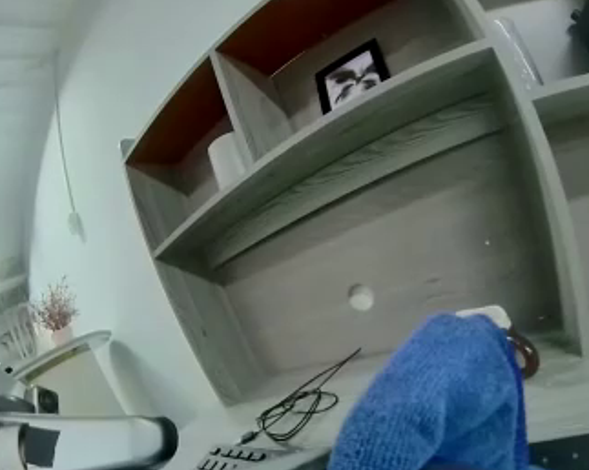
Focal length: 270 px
Relative to the camera, the surface at <332, 297> sits at a depth of 49.0 cm.
Relative to the camera, the blue cloth seen at <425, 398> sits at a depth of 6.4 cm.
Relative to the camera, the surface at <361, 230> sits at a depth of 44.7 cm.
Relative to the camera, the surface at <225, 223> sits at a depth of 54.4 cm.
Relative to the camera, the surface at <132, 283> sits at a depth of 104.7 cm.
Relative to the camera, the surface at <367, 59> sits at a depth of 39.9 cm.
Comparing the surface at <150, 115> with the surface at <152, 374>, the object at greater depth is the surface at <152, 374>.
The distance separating the surface at <332, 297> and the blue cloth seen at <425, 398> is roughly 43.3 cm.
